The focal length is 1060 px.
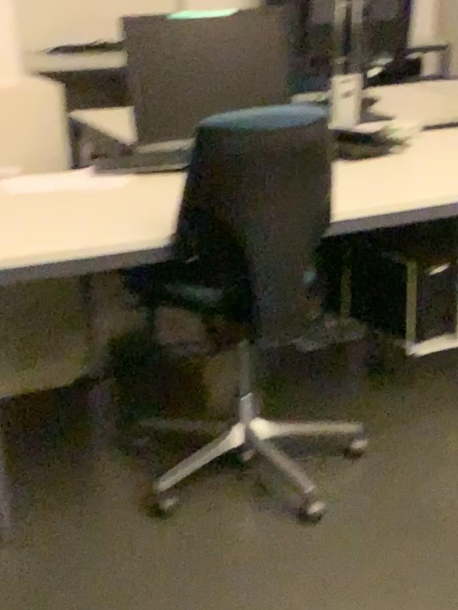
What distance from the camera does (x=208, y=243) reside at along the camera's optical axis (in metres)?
2.65

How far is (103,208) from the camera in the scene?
2.88 meters

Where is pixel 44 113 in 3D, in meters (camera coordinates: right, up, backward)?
(-0.56, 0.58, -3.30)

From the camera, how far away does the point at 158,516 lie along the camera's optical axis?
2.73m

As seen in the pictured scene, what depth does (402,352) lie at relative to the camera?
11.4 feet

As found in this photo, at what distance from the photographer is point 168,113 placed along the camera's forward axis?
10.6 ft

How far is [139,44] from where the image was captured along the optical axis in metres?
3.19

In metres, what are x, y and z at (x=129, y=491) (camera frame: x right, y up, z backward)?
(-0.27, -0.51, -2.87)

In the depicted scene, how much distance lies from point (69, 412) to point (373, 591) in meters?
1.33

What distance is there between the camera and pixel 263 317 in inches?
103

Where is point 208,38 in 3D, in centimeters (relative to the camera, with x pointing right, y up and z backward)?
(-6, 80, -324)

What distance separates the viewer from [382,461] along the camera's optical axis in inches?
117

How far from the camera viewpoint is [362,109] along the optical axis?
3.84 m
